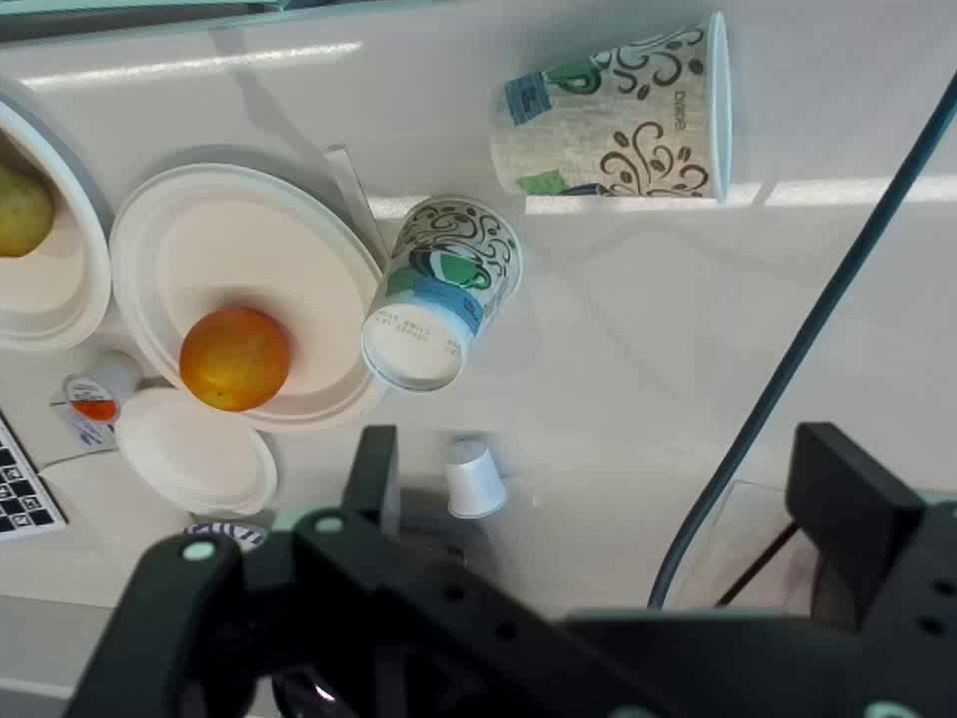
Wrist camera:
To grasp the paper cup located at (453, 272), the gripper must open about 2.7 inches.
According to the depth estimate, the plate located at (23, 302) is 23.9 inches from the camera.
